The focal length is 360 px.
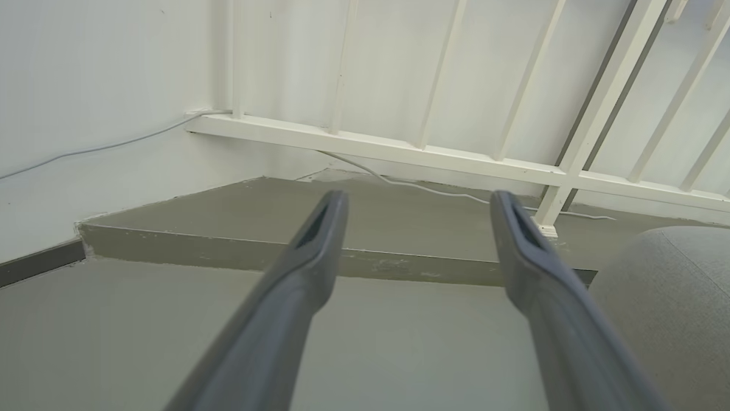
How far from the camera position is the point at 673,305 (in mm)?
461

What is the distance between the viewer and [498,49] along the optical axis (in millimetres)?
847

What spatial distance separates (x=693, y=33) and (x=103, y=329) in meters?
1.361

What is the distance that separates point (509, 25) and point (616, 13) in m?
0.278

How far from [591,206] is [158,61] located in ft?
3.831

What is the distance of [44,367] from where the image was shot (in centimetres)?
53.1

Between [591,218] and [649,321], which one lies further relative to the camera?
[591,218]

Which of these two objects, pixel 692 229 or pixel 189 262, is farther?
pixel 189 262

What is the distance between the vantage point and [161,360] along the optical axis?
0.566m

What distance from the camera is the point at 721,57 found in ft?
2.373

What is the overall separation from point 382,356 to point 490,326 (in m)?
0.237

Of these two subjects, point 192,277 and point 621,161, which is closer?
point 192,277

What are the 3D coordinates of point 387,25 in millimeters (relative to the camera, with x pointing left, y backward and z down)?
(-53, -828, -431)

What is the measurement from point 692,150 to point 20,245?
146.8 centimetres

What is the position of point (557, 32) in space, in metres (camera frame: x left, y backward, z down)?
(-0.487, -0.829, -0.440)

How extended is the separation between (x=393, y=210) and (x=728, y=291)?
24.41 inches

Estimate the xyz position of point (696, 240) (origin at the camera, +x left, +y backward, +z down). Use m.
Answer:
(-0.509, -0.490, 0.057)

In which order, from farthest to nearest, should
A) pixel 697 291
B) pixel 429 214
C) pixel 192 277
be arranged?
1. pixel 429 214
2. pixel 192 277
3. pixel 697 291

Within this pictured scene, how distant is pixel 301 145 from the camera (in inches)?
28.94

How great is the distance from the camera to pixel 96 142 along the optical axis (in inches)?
23.67

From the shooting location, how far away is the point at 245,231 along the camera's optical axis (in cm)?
72.2

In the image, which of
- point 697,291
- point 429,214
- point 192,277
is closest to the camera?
point 697,291

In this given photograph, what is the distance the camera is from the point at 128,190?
0.688 m
